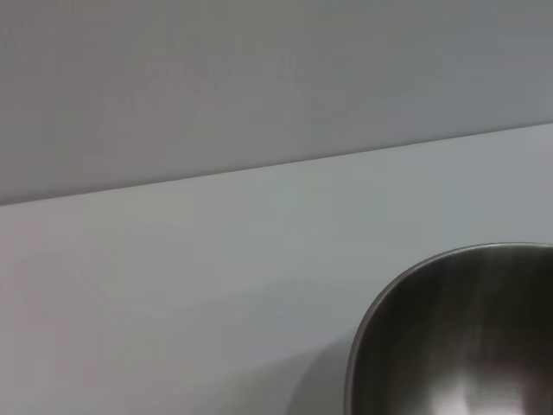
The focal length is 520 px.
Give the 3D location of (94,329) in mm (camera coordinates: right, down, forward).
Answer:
(-110, 75, 330)

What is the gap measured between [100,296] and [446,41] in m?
0.33

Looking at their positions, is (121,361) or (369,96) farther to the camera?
(369,96)

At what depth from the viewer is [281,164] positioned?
0.47 metres

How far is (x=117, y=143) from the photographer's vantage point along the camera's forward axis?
0.41 m

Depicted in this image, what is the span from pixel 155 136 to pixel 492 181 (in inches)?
11.32

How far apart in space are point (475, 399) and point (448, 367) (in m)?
0.02

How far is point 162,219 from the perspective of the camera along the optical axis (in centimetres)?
41.3

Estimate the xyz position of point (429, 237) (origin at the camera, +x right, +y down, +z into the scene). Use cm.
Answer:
(12.0, 2.1, 39.9)

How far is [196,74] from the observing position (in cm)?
39.4

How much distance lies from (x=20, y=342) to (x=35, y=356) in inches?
0.61

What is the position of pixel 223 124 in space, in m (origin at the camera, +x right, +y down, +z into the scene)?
(-0.038, -0.069, 0.427)

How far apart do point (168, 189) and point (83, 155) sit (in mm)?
72

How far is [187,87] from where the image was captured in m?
0.40

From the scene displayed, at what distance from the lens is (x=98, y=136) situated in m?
0.40

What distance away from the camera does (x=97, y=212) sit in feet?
1.37

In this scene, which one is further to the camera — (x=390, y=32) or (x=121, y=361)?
(x=390, y=32)

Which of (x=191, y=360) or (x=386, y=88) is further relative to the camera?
(x=386, y=88)

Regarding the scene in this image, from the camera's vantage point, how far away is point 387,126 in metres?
0.48

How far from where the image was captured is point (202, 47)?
383mm

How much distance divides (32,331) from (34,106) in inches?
6.17
